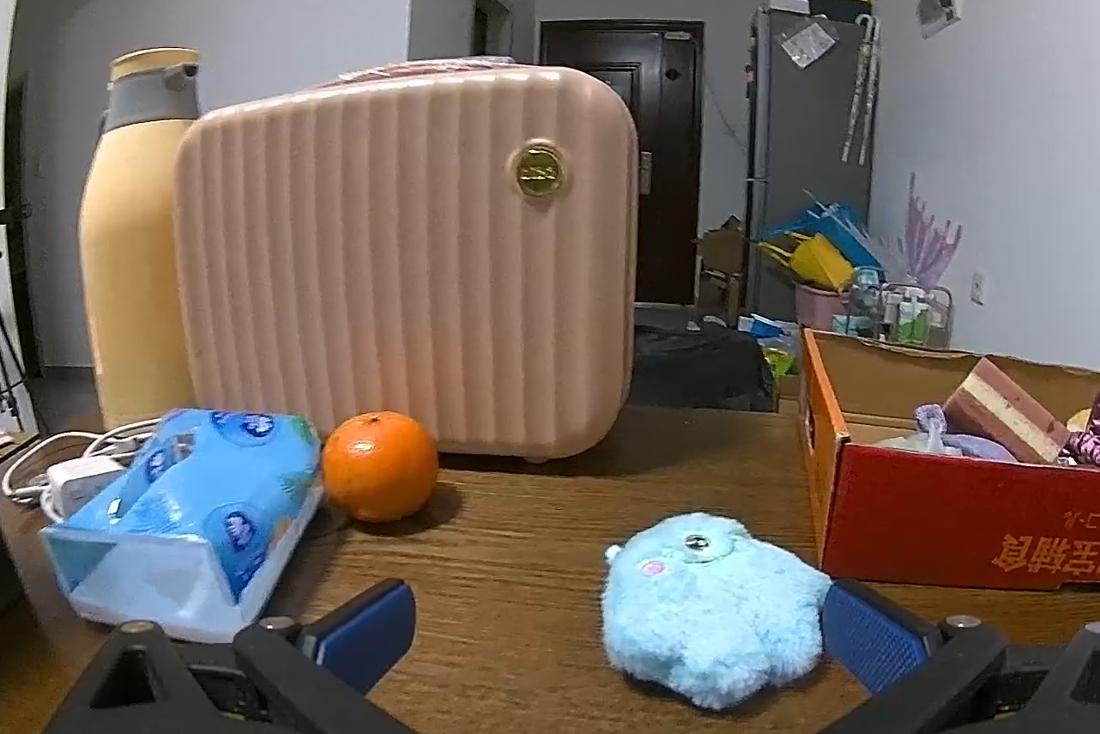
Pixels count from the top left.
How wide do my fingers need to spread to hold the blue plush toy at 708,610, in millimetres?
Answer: 85mm
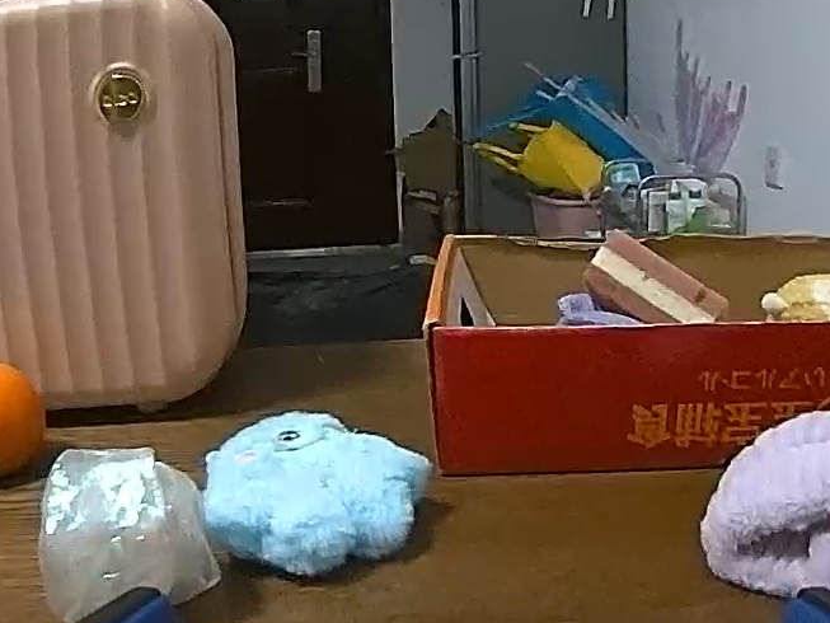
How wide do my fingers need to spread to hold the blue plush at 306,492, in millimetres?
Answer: 84mm
